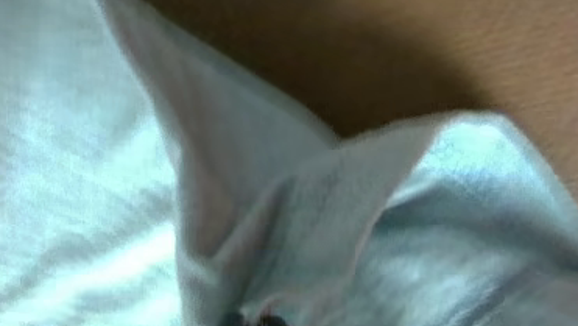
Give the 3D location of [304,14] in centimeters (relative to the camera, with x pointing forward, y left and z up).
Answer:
(16.9, -0.5, 5.0)

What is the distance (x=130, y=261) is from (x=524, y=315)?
16.1 cm

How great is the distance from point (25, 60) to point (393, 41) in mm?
175

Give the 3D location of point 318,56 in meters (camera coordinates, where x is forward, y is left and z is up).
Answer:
(0.171, -0.010, 0.036)

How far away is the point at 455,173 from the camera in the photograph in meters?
0.147

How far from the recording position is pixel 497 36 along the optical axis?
147 mm

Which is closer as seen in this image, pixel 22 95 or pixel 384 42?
pixel 384 42

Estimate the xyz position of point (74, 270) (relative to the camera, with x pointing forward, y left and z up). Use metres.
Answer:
(0.248, 0.109, -0.054)

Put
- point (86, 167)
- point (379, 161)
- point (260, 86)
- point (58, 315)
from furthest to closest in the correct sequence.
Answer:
point (58, 315)
point (86, 167)
point (260, 86)
point (379, 161)

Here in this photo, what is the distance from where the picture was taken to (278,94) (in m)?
0.180

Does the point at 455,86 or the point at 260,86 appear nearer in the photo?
the point at 455,86

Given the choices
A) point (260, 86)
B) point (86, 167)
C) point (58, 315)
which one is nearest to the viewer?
point (260, 86)

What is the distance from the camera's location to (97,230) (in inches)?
9.27

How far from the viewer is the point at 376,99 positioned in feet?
0.544

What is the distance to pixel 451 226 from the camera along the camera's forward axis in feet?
0.524

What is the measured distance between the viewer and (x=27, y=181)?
25.1cm

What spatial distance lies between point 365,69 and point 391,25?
0.052 feet

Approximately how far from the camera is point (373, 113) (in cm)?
16.7

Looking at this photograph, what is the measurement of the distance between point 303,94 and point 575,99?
3.18 inches

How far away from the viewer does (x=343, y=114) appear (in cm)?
17.2

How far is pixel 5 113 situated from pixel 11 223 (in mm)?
61

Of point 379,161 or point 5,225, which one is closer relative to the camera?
point 379,161

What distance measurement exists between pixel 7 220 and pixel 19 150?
4.4cm
